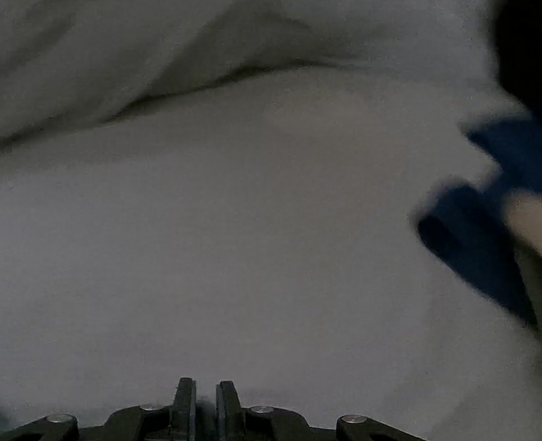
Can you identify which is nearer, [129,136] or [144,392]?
[144,392]

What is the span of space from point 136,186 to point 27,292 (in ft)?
0.354

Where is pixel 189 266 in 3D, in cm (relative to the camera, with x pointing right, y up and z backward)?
(-4.4, -2.5, -22.5)

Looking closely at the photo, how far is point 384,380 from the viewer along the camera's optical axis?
16.4 centimetres

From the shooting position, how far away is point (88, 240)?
25.0 cm

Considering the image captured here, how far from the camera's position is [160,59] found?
38.5 cm

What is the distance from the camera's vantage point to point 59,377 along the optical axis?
17.5cm

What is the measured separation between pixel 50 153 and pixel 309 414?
1.066 feet

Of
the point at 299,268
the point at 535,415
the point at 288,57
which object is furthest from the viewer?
the point at 288,57

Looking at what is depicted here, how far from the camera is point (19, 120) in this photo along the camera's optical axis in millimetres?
367

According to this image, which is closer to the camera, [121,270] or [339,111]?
[121,270]

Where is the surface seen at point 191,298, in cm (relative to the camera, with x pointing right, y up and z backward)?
(-4.0, -3.9, -20.8)

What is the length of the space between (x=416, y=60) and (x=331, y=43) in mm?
89

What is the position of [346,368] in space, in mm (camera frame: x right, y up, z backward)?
(33, -62, -171)

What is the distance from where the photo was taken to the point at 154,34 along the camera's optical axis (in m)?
0.373

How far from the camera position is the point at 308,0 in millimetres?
388

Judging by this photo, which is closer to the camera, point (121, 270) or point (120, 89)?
point (121, 270)

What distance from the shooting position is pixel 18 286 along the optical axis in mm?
225

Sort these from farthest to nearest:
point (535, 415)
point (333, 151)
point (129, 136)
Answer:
point (129, 136)
point (333, 151)
point (535, 415)

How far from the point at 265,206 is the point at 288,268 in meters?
0.053

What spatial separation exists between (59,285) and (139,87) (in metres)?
0.238

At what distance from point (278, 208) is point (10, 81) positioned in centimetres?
31.0

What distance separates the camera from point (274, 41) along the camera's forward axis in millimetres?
406
